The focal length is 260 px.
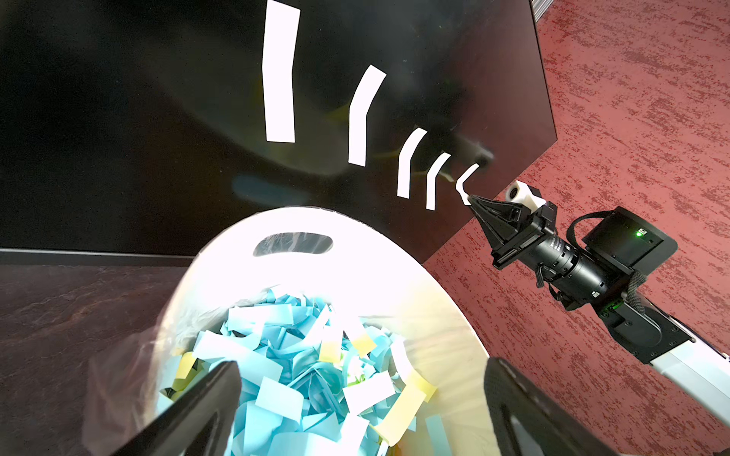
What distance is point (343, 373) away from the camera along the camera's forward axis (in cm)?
22.3

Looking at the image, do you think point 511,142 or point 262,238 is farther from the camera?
point 511,142

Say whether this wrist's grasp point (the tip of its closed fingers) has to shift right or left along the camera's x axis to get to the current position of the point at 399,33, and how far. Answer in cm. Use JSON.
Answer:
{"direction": "right", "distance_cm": 2.7}

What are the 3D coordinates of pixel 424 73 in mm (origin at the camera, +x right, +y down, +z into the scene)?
(54, -126, 225)

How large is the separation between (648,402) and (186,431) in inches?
35.48

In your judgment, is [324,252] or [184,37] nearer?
[184,37]

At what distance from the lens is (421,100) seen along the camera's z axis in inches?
9.69

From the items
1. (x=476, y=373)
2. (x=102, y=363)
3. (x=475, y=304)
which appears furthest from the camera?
(x=475, y=304)

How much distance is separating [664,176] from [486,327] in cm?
54.6

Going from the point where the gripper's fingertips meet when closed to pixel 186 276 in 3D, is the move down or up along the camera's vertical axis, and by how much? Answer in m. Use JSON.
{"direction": "up", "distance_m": 0.027}

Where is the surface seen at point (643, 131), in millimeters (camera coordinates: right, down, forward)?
(656, -207, 597)

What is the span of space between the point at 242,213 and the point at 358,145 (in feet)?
0.41

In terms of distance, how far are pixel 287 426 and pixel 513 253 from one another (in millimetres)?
335

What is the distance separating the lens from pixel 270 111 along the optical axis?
17.7cm

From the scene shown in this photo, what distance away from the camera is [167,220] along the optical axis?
0.688 ft

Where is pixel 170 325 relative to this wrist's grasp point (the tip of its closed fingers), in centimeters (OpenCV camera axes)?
(-8.3, -1.1, 1.5)

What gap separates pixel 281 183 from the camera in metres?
0.24

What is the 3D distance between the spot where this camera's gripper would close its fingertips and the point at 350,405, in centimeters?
13.9

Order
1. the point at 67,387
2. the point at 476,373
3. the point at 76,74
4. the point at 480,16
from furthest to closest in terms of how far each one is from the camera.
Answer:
the point at 67,387 > the point at 476,373 > the point at 480,16 > the point at 76,74

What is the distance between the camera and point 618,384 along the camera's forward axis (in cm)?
59.9

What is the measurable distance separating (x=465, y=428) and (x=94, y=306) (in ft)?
1.52

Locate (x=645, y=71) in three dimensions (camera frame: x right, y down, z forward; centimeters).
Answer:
(66.5, -34.2, 60.1)

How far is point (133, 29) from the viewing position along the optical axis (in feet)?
0.42

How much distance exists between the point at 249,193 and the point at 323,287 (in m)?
0.14

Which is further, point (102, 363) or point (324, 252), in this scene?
point (324, 252)

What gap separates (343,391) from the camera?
20.9 cm

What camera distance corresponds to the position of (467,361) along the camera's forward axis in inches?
10.04
